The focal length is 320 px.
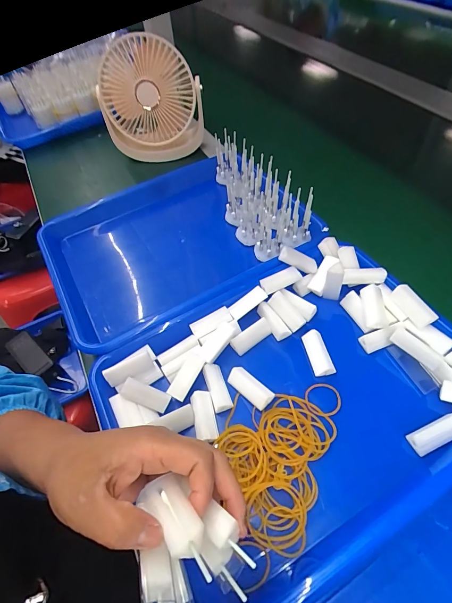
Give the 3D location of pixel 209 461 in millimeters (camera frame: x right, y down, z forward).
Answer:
(-10, 101, 201)

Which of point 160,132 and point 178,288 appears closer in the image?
point 178,288

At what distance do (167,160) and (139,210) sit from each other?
13.9 cm

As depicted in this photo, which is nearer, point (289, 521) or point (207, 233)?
point (289, 521)

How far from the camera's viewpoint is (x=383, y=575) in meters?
0.234

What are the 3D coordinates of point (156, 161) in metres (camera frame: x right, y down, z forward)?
(-0.124, -0.249, 0.571)

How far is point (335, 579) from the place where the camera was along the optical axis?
0.232 metres

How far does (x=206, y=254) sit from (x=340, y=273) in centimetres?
17.4

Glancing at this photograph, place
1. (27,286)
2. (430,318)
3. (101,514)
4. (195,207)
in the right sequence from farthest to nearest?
(27,286), (195,207), (430,318), (101,514)

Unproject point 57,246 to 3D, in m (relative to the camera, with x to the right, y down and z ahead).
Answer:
(-0.233, -0.076, 0.442)

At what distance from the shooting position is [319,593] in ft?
0.750

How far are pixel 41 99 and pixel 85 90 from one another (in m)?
0.080

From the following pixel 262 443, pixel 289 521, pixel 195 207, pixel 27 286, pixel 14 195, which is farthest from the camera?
pixel 14 195

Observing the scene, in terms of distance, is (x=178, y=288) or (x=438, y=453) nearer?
(x=438, y=453)

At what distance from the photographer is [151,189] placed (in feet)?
1.569

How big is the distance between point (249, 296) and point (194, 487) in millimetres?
210

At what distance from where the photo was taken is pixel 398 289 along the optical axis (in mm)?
332

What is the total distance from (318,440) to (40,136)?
68.7cm

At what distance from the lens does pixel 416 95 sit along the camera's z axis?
106.6cm

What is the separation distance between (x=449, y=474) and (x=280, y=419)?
0.441ft

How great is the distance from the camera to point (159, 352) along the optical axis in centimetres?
34.0

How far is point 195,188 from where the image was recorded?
1.654 ft

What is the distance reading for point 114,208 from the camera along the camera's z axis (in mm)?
470
